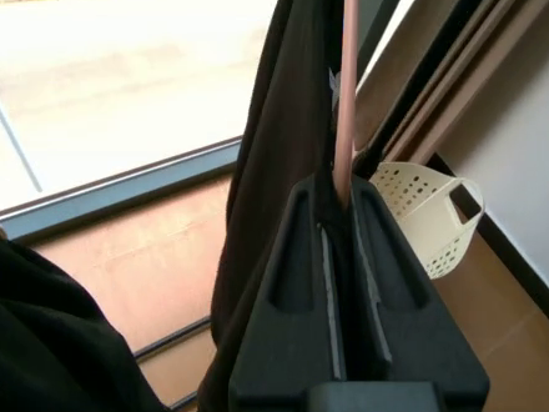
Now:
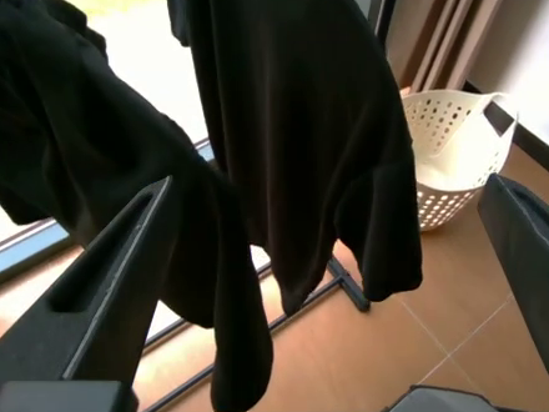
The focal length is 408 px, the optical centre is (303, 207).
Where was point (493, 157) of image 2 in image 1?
[453, 243]
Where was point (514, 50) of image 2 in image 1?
[485, 134]
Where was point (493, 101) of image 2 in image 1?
[463, 186]
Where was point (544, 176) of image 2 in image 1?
[493, 261]
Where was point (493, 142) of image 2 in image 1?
[455, 227]
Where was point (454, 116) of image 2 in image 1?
[419, 191]
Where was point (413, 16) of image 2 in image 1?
[395, 82]
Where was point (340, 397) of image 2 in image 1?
out of view
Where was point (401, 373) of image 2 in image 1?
out of view
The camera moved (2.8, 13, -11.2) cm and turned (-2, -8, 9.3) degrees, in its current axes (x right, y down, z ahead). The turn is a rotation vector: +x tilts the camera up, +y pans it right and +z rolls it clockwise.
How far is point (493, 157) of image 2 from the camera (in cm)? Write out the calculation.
Same point in image 1: (453, 243)
Lens distortion: small
Corrected for the turn = (453, 243) rotated by (2, 8, -9.3) degrees = (524, 200)
Shift in y = 200 - 157 = 43 px
Pixels from centre = 200 - 207 = -7 px
Depth = (focal length × move down - pixels from centre × move ahead) / shift = (408 × 13 - (-7) × (-11.2)) / 43 = (5304 - 78.4) / 43 = 5225.6 / 43 = 121.5 cm
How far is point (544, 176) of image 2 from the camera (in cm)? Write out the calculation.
Same point in image 1: (493, 261)
Lens distortion: small
Corrected for the turn = (493, 261) rotated by (2, 8, -9.3) degrees = (573, 212)
Shift in y = 212 - 176 = 36 px
Pixels from centre = 212 - 207 = 5 px
Depth = (focal length × move down - pixels from centre × move ahead) / shift = (408 × 13 - 5 × (-11.2)) / 36 = (5304 - (-56)) / 36 = 5360 / 36 = 148.9 cm
